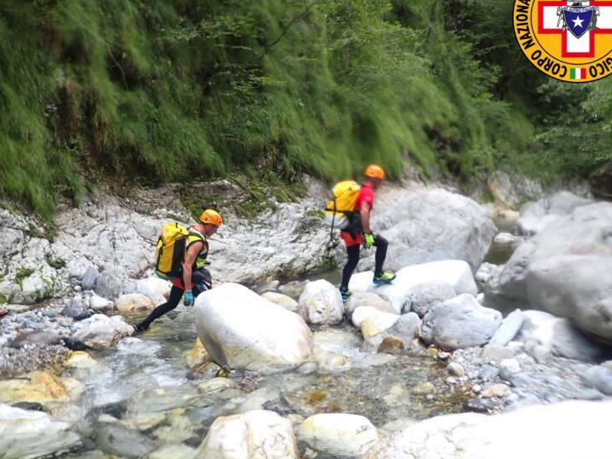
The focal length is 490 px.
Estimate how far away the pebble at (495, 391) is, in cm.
432.0
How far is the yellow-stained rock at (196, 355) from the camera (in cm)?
542.6
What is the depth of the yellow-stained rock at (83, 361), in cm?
512.1
